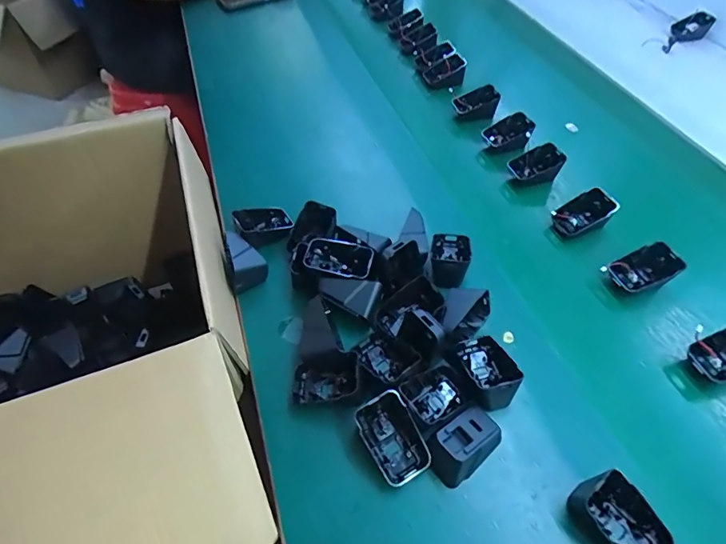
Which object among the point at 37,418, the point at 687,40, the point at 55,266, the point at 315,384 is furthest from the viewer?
the point at 687,40

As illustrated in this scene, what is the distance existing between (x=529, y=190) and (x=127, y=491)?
57.4 cm

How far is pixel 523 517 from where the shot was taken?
357 millimetres

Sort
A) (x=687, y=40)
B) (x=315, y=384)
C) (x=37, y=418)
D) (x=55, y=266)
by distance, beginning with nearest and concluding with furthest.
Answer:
1. (x=37, y=418)
2. (x=315, y=384)
3. (x=55, y=266)
4. (x=687, y=40)

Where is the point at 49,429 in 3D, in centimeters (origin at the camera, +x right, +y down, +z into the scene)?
(-24.7, 12.4, 35.2)

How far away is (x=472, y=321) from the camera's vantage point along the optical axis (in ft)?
1.530

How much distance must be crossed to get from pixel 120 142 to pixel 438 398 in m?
0.501

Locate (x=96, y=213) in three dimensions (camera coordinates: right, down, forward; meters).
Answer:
(-0.394, -0.087, 0.659)

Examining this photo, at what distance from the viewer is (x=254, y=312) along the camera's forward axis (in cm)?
49.7

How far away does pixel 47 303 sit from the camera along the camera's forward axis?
2.365 feet

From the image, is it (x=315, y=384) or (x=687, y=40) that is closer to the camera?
(x=315, y=384)

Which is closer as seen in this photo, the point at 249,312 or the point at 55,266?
the point at 249,312

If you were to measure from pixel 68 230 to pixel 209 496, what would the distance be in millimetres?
499

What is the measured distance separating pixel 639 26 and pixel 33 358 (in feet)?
4.047

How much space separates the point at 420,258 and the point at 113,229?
49.5 centimetres

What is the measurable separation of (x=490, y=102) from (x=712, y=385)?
0.473m

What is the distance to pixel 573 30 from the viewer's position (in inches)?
35.68

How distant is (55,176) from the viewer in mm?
594

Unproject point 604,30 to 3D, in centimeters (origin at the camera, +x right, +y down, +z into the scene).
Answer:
(48.7, -48.7, 89.8)

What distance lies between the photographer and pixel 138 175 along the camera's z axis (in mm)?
626

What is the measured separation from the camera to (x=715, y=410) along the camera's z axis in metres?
0.423

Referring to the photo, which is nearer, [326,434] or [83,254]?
[326,434]

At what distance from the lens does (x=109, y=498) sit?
14.22 inches
